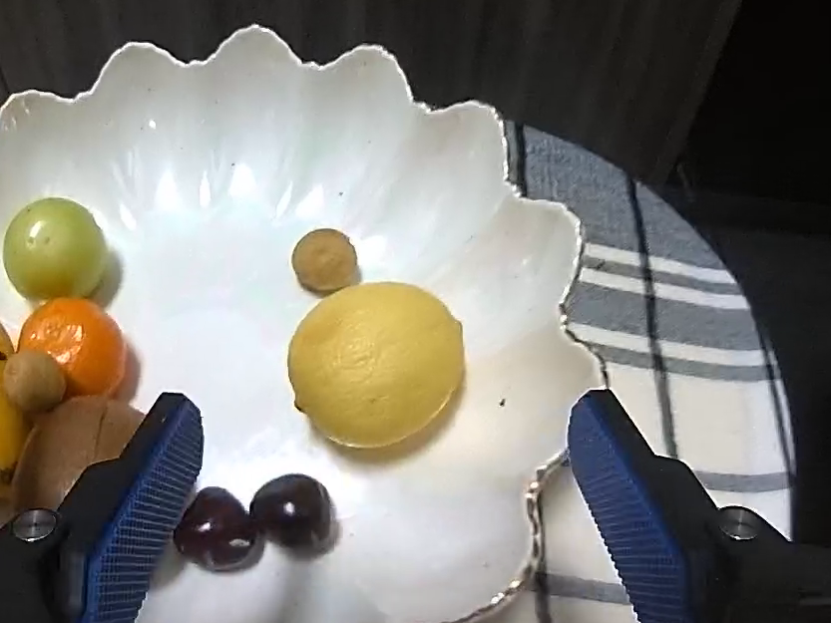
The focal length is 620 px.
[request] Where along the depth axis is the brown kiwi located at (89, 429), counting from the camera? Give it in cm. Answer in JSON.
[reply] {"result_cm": 17.3}
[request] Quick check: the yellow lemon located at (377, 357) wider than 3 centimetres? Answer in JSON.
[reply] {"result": true}
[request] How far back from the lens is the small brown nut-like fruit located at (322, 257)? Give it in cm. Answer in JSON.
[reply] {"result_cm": 25.2}
